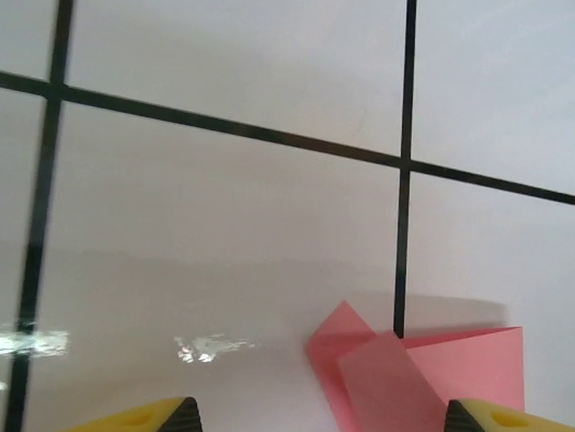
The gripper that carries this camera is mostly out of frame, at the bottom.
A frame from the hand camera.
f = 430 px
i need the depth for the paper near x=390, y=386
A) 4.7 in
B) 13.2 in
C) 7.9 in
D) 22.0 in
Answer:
A
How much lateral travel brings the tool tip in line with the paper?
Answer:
0.7 in to the right.
